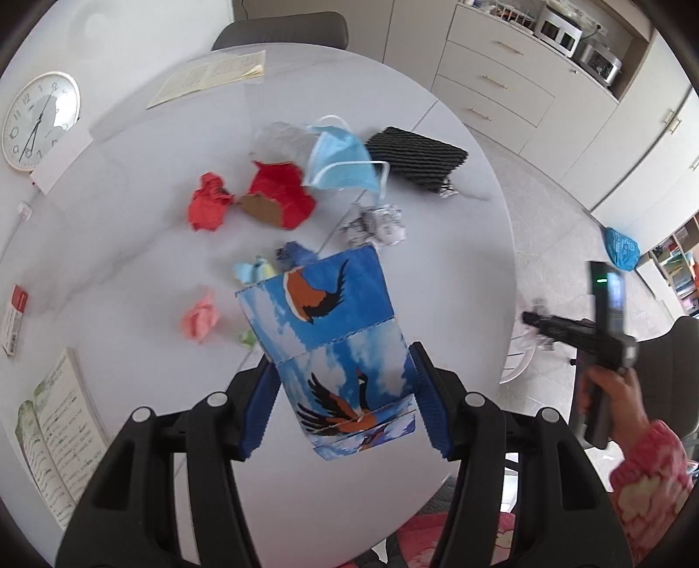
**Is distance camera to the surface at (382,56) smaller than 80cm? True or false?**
false

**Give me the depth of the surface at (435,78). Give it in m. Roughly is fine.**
It's 1.41m away.

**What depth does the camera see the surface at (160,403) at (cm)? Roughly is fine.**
The camera is 21cm from the surface at (160,403).

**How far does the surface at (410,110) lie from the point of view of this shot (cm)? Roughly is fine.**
Roughly 42cm.

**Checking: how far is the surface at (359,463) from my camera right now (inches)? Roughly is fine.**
8in or so.

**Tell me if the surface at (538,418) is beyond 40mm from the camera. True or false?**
true

